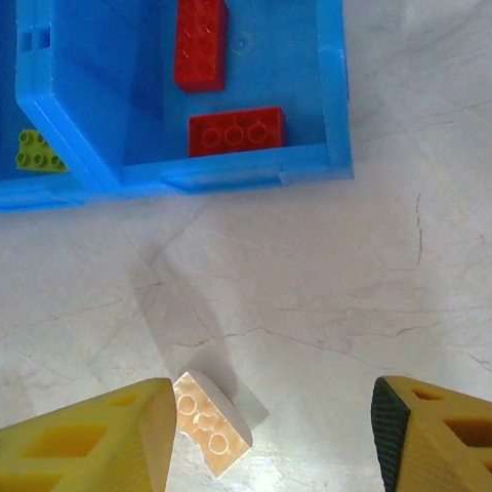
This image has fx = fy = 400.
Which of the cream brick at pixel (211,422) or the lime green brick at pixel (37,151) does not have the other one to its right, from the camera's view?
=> the cream brick
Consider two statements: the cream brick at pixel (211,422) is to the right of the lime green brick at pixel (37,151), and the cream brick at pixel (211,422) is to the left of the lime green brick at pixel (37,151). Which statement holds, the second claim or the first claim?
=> the first claim
